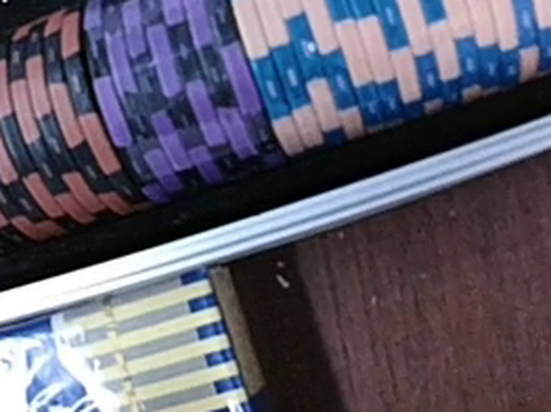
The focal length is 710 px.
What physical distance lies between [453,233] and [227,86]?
6.0 centimetres

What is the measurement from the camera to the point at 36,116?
108 mm

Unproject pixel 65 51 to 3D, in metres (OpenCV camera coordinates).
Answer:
(-0.034, -0.024, 0.108)

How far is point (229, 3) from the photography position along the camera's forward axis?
0.105 m

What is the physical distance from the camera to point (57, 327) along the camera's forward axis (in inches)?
5.10

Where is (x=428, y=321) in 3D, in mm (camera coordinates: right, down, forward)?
(30, 23, 140)

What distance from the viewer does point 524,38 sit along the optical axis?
10.4cm

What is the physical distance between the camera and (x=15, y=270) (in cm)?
12.5

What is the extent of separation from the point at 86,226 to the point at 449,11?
72mm

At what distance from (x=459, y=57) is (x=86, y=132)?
0.059 metres

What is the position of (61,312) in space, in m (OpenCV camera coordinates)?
(-0.040, 0.021, 0.130)

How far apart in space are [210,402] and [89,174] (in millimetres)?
46

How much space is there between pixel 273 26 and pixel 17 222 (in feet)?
0.181

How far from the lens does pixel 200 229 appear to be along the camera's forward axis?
0.121m

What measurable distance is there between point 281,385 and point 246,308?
0.058 feet

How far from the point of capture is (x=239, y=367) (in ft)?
0.413

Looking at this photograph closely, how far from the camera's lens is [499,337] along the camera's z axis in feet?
0.450

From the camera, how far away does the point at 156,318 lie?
12.7 centimetres
